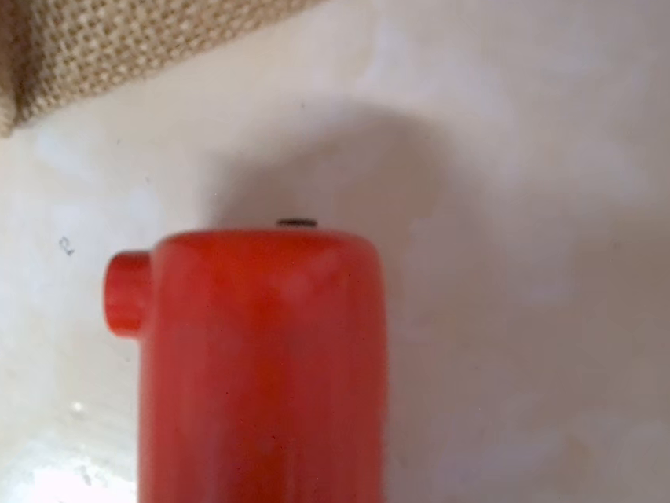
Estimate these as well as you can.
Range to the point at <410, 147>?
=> 9.5 centimetres.
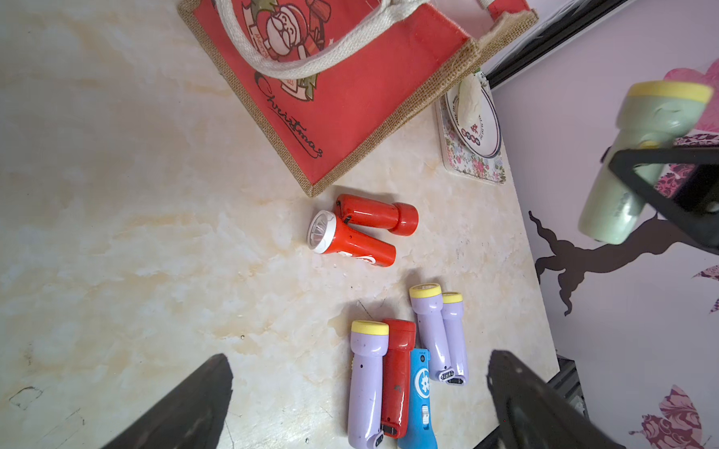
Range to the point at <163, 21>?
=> 28.7 centimetres.
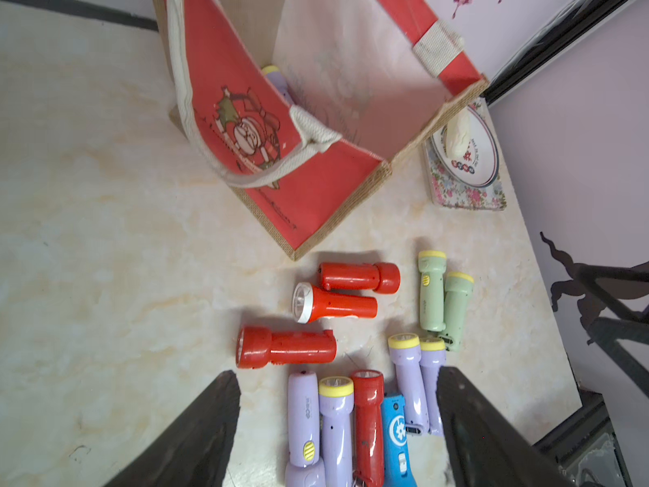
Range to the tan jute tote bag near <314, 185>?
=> 25.6 centimetres.
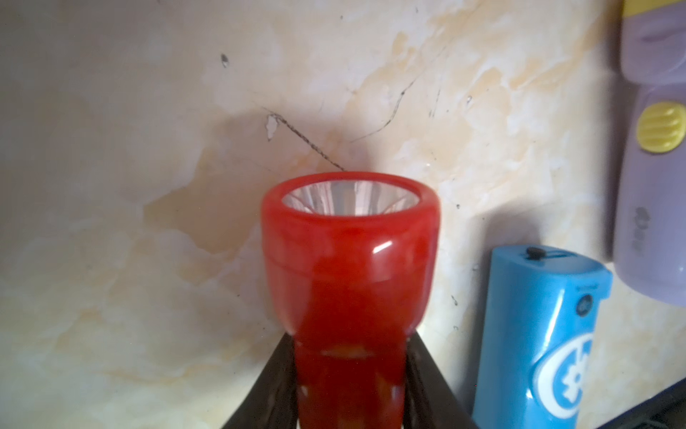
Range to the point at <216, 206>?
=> 7.9 centimetres.
